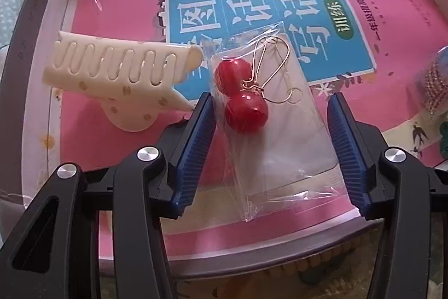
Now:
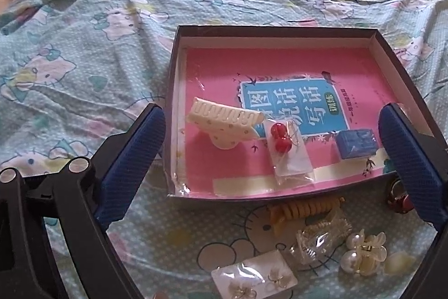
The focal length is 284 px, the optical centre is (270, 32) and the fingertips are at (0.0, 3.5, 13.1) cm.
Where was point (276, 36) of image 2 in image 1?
out of view
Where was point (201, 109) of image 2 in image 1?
[66, 58]
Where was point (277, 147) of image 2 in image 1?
[230, 120]
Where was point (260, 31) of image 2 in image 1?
out of view
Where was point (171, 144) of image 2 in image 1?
[23, 129]
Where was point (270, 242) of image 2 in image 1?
out of view
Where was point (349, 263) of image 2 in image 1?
out of view
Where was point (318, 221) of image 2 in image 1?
[327, 280]
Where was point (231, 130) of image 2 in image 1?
[131, 97]
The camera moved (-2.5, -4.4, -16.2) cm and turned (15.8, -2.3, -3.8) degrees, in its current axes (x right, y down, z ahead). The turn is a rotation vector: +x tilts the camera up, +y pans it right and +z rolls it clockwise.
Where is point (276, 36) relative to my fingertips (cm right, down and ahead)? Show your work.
Same point in image 1: out of view, so can't triangulate
Estimated depth ≈ 39.6 cm
Right of the camera = (x - centre x) * depth / focal length = (276 - 270) * 39.6 / 284 = 0.8 cm
Down from the camera = (y - centre y) * depth / focal length = (36 - 32) * 39.6 / 284 = 0.6 cm
From the fingertips = (right, down, depth) - fingertips = (0.8, 0.6, 39.6) - (0.0, 3.5, 13.1) = (0.8, -2.9, 26.5) cm
Between the fingers? no
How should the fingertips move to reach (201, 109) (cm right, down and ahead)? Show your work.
Same point in image 1: (66, 58)
Lens distortion: too large to triangulate
Estimated depth ≈ 26.3 cm
Right of the camera ≈ -6.7 cm
Down from the camera ≈ 7.5 cm
From the fingertips = (right, down, depth) - fingertips = (-6.7, 7.5, 26.3) - (0.0, 3.5, 13.1) = (-6.7, 4.0, 13.2) cm
Between the fingers? no
